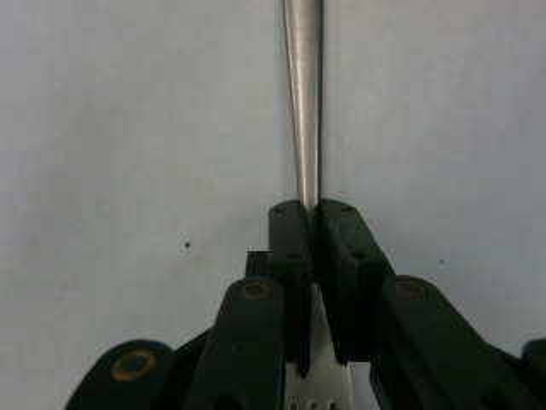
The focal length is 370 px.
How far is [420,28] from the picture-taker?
0.350 ft

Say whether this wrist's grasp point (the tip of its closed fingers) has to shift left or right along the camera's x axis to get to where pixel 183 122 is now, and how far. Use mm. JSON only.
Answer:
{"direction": "left", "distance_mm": 38}

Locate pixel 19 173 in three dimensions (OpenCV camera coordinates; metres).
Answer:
(-0.075, -0.009, 0.111)

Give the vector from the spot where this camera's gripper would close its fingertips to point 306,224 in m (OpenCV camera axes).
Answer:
(-0.003, -0.003, -0.017)

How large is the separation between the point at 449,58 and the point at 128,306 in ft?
0.39

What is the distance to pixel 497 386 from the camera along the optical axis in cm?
4.6

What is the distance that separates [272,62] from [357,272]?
0.221 feet

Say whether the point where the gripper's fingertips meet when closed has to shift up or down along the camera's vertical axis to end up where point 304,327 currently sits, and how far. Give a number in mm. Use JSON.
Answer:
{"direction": "down", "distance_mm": 17}

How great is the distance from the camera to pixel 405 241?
0.11 metres

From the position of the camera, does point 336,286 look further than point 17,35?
No

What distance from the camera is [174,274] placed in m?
0.11

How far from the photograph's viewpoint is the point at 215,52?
0.11 metres

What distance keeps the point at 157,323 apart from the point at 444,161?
9.8 cm

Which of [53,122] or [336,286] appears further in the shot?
[53,122]

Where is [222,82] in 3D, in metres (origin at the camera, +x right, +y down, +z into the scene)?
(-0.015, -0.036, 0.108)

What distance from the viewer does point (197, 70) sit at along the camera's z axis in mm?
108

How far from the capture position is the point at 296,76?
0.10 m

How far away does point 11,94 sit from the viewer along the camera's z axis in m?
0.11

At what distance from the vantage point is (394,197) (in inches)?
4.29

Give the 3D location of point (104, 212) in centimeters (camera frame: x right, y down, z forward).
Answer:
(-5.0, 0.2, 11.1)

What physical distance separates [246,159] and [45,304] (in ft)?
0.24

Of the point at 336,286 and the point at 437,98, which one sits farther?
the point at 437,98

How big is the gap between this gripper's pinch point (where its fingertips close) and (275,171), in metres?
0.02

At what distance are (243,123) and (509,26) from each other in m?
0.08

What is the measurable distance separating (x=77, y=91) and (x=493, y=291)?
138mm
